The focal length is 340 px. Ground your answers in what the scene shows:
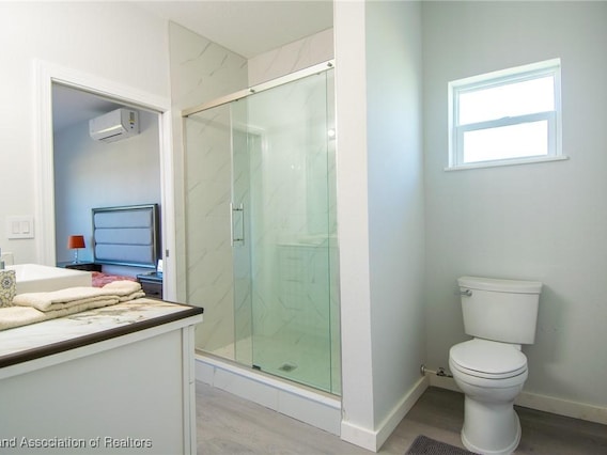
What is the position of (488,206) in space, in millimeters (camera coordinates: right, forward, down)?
(1153, 2159, -130)

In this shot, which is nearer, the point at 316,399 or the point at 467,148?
the point at 316,399

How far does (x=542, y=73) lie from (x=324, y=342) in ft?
7.00

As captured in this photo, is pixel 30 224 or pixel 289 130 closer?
pixel 30 224

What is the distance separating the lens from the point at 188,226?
275 centimetres

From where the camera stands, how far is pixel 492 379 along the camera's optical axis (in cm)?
157

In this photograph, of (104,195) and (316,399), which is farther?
(104,195)

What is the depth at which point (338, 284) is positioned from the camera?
1902 mm

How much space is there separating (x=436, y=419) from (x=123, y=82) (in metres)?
2.85

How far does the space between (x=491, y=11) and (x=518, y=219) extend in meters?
1.30

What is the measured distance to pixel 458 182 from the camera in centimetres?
225

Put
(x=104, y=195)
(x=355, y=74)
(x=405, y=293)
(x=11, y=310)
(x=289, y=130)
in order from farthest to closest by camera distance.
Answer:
(x=104, y=195), (x=289, y=130), (x=405, y=293), (x=355, y=74), (x=11, y=310)

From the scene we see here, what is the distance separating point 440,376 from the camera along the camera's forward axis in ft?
7.65

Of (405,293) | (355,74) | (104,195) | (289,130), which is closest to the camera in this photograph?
(355,74)

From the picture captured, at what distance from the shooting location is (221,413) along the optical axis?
203 cm

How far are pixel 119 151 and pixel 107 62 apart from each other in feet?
7.90

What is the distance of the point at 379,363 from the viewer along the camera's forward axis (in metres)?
1.74

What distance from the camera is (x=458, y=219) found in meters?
2.26

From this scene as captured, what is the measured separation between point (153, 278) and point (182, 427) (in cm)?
277

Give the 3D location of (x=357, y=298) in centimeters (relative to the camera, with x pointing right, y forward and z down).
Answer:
(27, 171, 35)

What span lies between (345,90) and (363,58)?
0.54 feet

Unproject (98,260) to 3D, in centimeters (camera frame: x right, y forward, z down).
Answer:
(-279, 467, 44)

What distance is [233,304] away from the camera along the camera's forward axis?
116 inches
